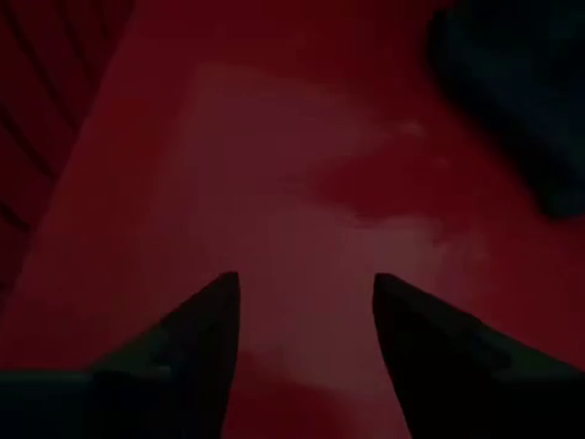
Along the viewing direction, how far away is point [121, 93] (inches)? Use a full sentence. The distance from the camera to point [121, 93] is 9.6 in.
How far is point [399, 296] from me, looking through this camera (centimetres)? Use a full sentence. From the lens, point [399, 296] is about 8.9 cm away.
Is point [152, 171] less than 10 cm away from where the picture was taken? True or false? false
